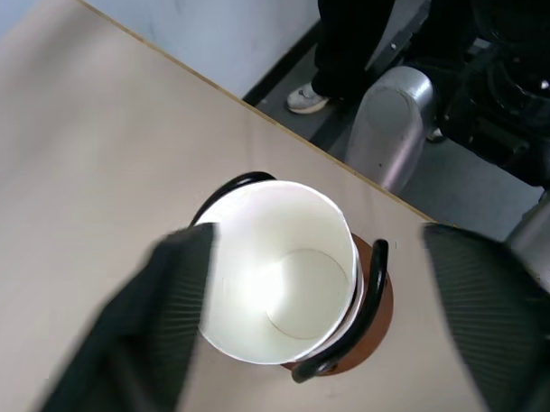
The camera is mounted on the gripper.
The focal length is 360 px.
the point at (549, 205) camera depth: 35 centimetres
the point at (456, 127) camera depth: 40 centimetres
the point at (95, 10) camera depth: 43 centimetres
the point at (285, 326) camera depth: 21 centimetres
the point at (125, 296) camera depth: 7 centimetres
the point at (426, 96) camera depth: 40 centimetres
